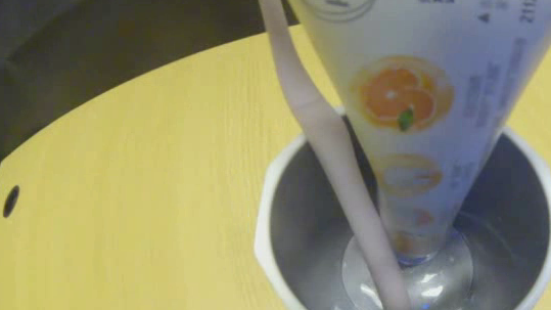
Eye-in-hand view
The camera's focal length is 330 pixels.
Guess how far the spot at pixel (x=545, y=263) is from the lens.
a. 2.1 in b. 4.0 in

a

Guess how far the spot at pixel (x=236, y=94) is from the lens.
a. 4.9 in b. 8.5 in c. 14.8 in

c

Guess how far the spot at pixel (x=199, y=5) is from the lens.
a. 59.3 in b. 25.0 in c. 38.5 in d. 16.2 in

d

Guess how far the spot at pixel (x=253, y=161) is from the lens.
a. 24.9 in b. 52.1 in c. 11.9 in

c

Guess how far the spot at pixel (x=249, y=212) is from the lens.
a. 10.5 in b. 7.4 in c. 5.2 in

a

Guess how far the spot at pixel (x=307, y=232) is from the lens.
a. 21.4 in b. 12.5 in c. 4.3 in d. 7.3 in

c

